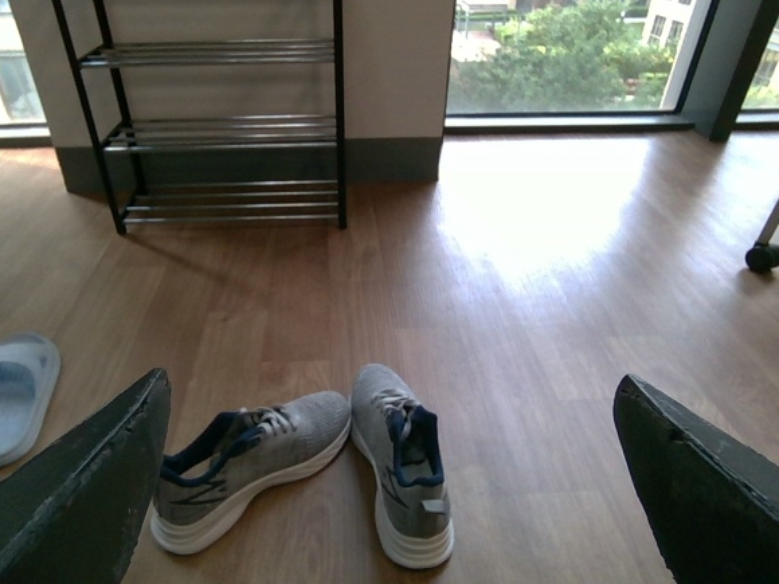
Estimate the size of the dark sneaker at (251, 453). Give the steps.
Actual size ≈ 25.5 cm
Edge pixels: (150, 522), (338, 395)
Size in the image = √((338 - 150)² + (522 - 395)²) = 227 px
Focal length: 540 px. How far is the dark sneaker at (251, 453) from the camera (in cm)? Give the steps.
Distance from the camera = focal length × actual size / size in the image = 540 × 25.5 / 227 = 60.7 cm
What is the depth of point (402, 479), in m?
0.535
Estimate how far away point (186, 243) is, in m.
1.108
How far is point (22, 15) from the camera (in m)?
1.108
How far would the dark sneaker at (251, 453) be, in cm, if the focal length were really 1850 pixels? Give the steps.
Distance from the camera = focal length × actual size / size in the image = 1850 × 25.5 / 227 = 207.8 cm
